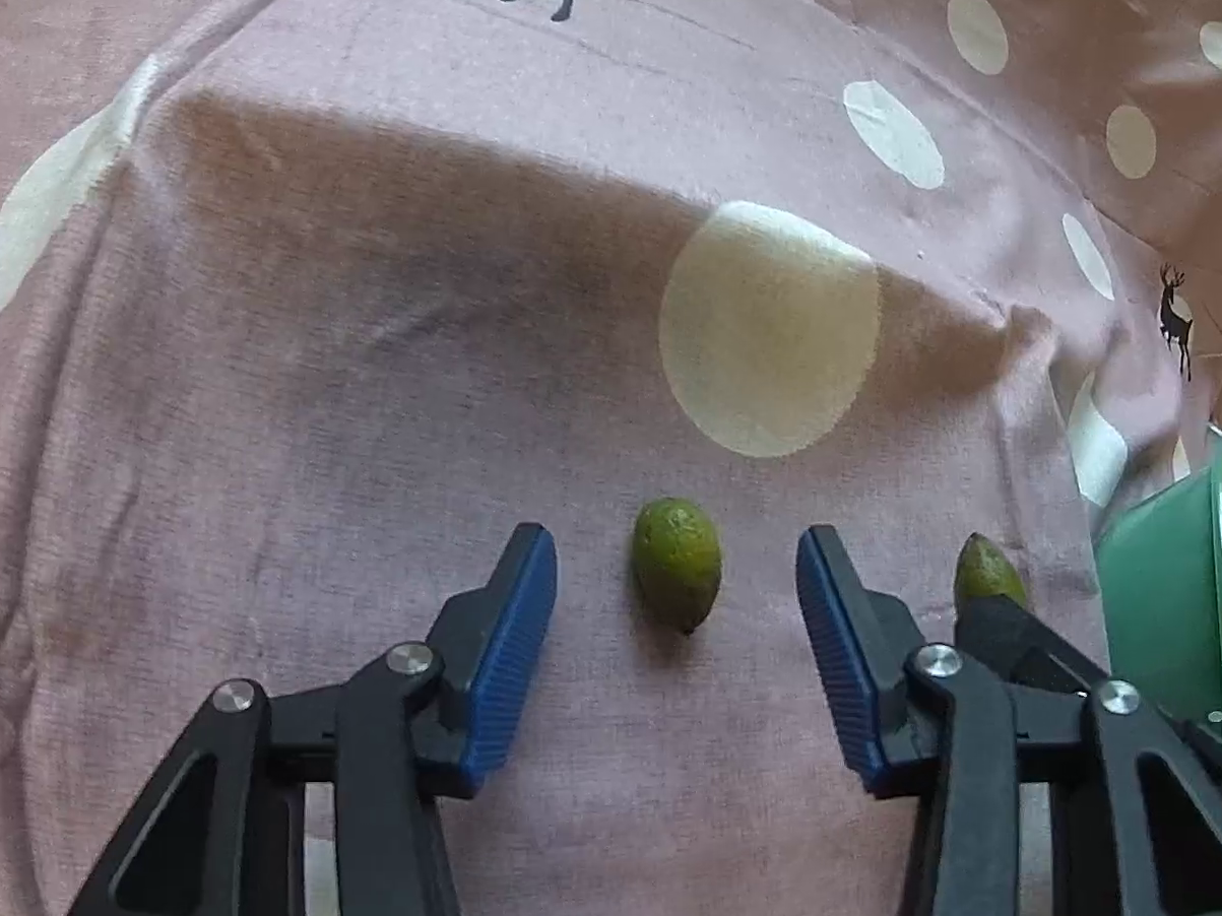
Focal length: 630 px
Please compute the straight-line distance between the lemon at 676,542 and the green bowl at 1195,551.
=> 17.1cm.
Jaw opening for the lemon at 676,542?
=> 1.9cm.
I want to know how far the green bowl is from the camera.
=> 14.8cm.
